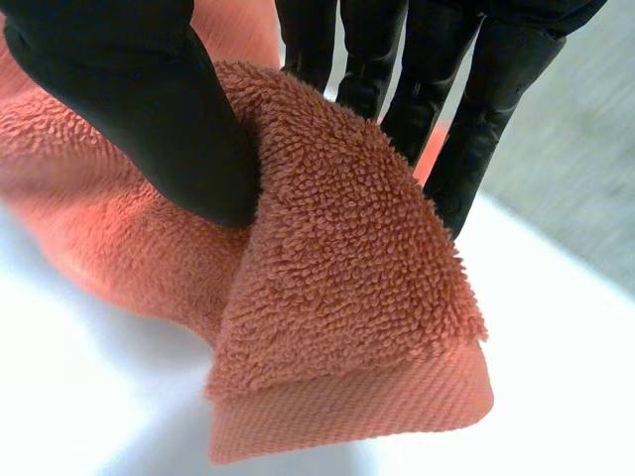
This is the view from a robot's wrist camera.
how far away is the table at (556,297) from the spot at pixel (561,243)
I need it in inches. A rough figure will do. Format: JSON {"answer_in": 6}
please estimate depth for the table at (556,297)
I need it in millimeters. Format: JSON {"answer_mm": 434}
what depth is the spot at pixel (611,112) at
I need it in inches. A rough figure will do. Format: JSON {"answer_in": 19}
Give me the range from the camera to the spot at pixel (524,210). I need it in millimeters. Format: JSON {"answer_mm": 570}
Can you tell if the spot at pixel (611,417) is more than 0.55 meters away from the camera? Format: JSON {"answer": false}
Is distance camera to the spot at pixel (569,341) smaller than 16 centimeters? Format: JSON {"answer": false}
